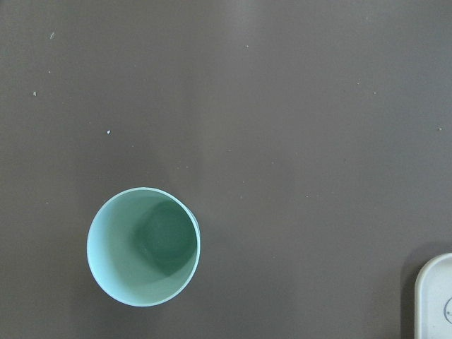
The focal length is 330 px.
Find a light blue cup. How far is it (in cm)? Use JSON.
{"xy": [143, 245], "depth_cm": 29.4}
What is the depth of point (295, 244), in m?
0.293
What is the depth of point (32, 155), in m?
0.307
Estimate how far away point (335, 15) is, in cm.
31.1
